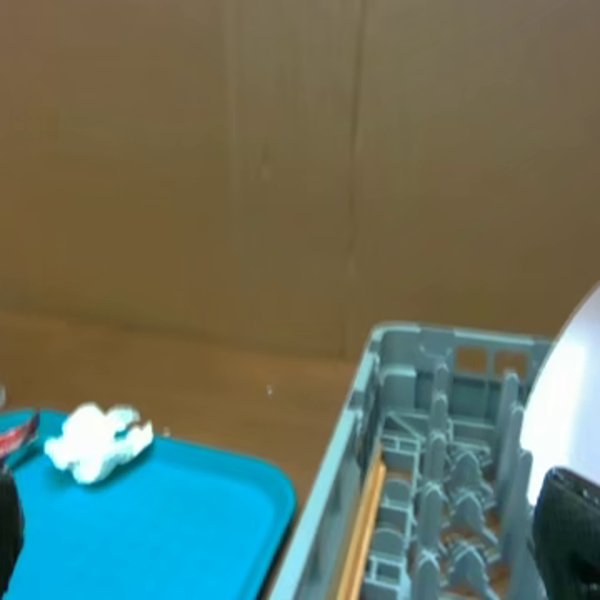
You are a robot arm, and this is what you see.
The white tissue at (89, 452) appears at a camera distance of 42.5 cm.
The white tissue at (89, 452) is positioned to the gripper's left.
